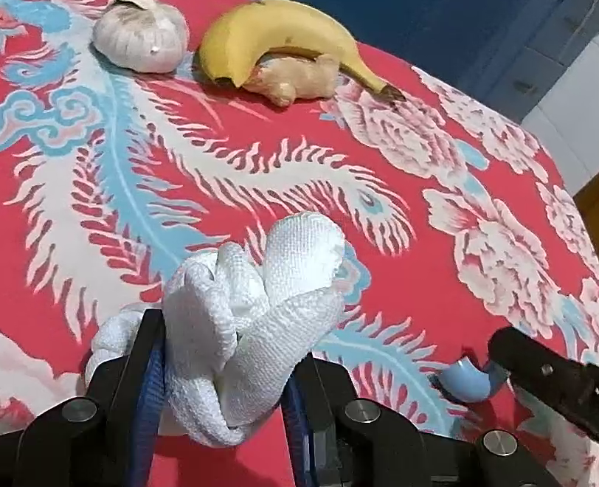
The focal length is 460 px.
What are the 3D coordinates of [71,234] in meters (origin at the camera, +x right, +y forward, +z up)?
(-0.088, 0.162, 0.003)

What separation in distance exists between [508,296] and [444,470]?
23.0cm

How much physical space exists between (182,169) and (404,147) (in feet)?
0.555

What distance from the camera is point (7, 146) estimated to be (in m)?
0.166

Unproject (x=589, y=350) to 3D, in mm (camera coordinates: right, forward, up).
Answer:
(228, 295, -85)

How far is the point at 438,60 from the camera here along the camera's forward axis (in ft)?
2.653

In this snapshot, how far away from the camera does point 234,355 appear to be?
0.094 m

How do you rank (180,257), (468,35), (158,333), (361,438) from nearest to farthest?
1. (361,438)
2. (158,333)
3. (180,257)
4. (468,35)

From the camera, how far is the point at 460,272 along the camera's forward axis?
0.262 metres

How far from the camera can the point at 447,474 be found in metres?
0.071

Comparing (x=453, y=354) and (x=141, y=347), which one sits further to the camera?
(x=453, y=354)

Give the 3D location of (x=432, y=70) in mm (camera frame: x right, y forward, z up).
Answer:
(274, 832, 333)

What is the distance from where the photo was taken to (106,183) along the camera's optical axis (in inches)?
7.17

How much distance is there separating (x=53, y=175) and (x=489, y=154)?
0.350m

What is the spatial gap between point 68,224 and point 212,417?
4.21 inches

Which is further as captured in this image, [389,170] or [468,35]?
[468,35]

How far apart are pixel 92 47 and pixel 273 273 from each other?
0.205 m

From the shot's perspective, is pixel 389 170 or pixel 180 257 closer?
pixel 180 257

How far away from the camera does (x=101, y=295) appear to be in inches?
6.10

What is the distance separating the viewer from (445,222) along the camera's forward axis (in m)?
0.283

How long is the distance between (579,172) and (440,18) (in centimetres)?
83.6

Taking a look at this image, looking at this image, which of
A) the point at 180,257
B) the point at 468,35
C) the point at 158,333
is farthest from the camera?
the point at 468,35

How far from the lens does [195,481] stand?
13.6cm
